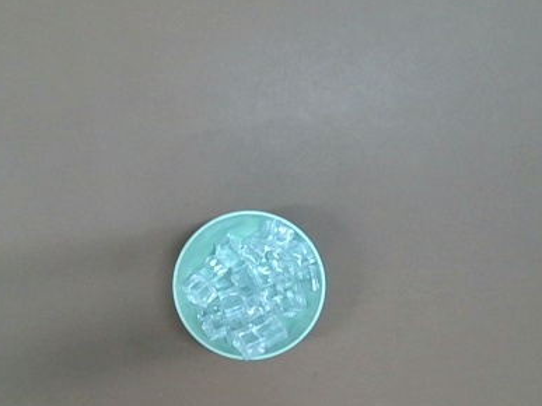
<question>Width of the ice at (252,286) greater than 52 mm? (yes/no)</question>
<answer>Yes</answer>
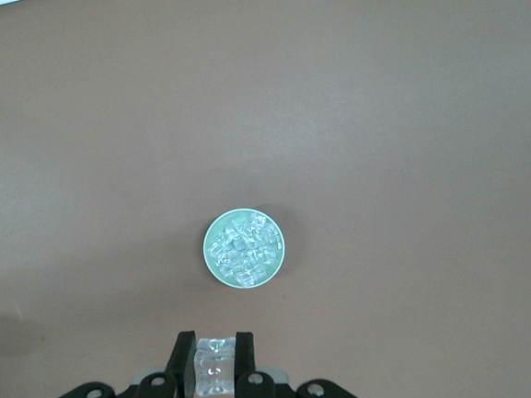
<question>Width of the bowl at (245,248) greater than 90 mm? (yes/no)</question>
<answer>Yes</answer>
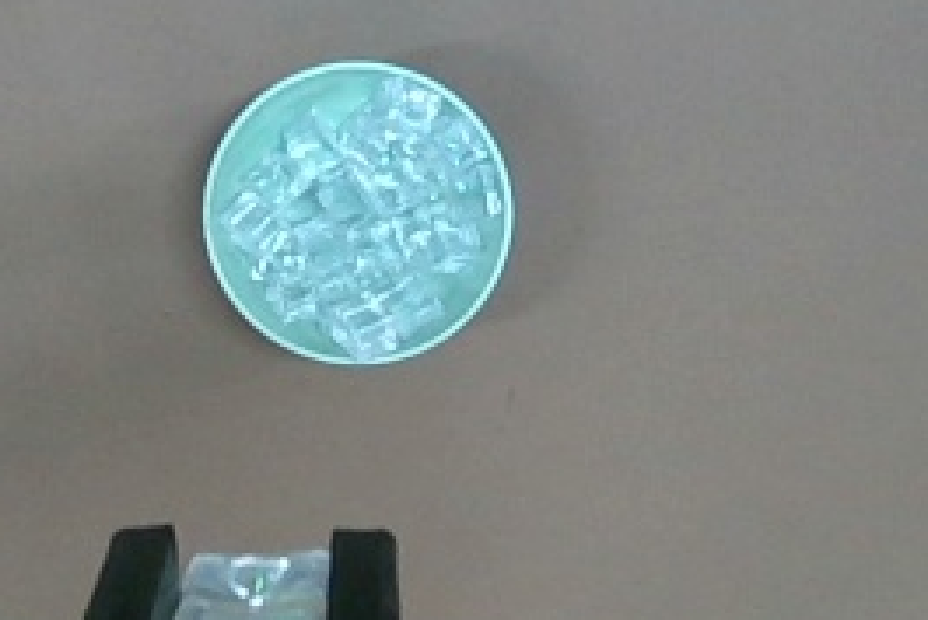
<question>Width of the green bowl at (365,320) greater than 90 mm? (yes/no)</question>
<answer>Yes</answer>
